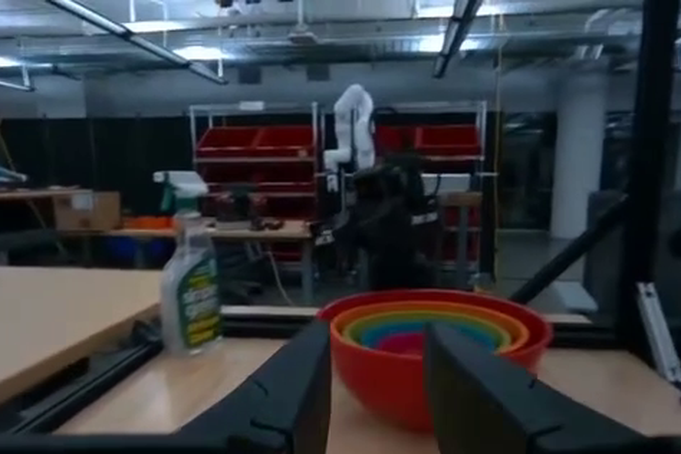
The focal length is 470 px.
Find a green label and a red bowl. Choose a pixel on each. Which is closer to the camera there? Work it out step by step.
Green label: pixel (196, 292), depth ≈ 70.8 cm
Red bowl: pixel (378, 374), depth ≈ 44.7 cm
Compare the depths: 44.7 < 70.8
Closer to the camera: red bowl
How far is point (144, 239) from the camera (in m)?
2.81
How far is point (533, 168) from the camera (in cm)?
497.4
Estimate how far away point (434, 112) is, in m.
4.41
